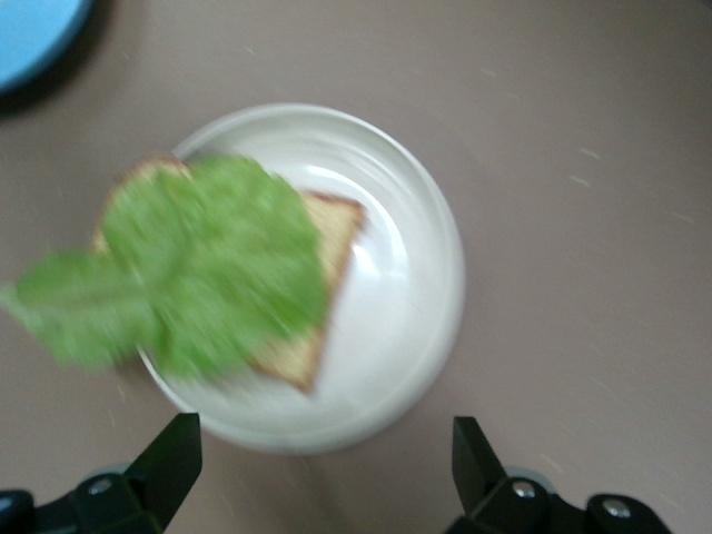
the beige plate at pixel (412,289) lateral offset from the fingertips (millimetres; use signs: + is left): -44
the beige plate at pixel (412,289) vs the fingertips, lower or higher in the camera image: higher
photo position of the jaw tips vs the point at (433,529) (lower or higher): higher
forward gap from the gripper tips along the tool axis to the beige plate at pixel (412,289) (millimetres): 99
